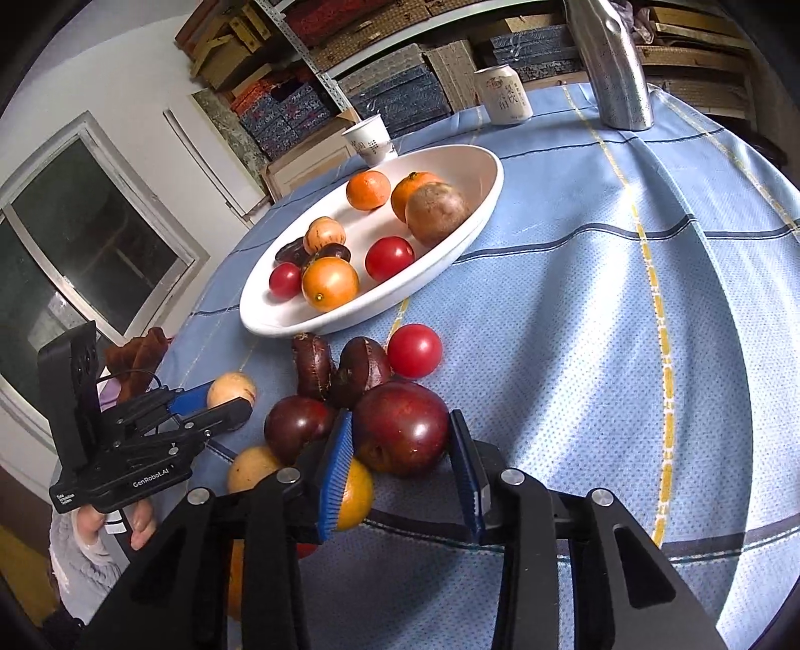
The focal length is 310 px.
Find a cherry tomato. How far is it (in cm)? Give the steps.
Position in the image: (415, 346)
Edge pixels: (406, 325), (423, 376)
Size in the image = √((423 − 406)² + (376 − 325)²) = 54 px
Actual size ≈ 2.6 cm
Depth = focal length × actual size ÷ size in the image = 310 × 2.6 ÷ 54 = 14.9 cm
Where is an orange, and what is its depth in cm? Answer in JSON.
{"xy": [368, 190], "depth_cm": 27.9}
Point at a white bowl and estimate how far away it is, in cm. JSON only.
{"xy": [473, 170], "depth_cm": 23.2}
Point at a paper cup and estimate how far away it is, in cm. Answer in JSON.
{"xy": [368, 136], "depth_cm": 40.7}
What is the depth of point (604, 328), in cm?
11.7
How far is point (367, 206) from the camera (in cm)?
29.5
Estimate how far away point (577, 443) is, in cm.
9.8
